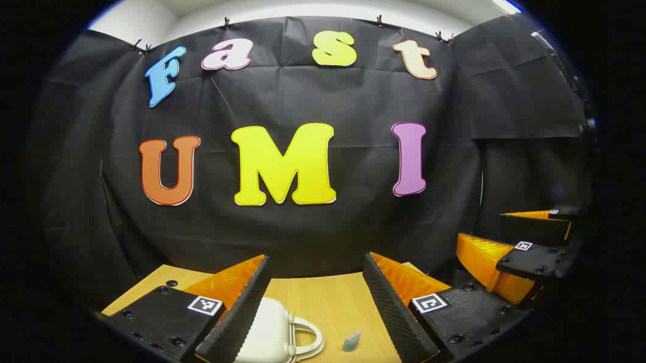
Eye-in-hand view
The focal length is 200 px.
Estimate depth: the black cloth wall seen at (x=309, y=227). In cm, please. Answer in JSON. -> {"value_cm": 60.8}
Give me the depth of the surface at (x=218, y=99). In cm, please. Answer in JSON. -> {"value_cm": 55.9}
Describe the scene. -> A gripper with black and orange fingers reaches over a light wooden table that holds a white cup and a small grayish object. Behind it hangs a black cloth with colorful letters spelling "Fast UMI". More black and orange gripper parts are visible on the right.
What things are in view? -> Colorful letters, a black cloth, a wooden table, a white cup, a small grayish object, and black and orange gripper parts with square markers.
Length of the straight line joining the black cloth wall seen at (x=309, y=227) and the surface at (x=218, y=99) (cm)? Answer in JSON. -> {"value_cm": 60.5}
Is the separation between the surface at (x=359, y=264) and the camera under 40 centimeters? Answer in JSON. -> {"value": false}
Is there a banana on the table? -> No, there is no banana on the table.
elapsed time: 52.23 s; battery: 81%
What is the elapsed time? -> 52.23 s
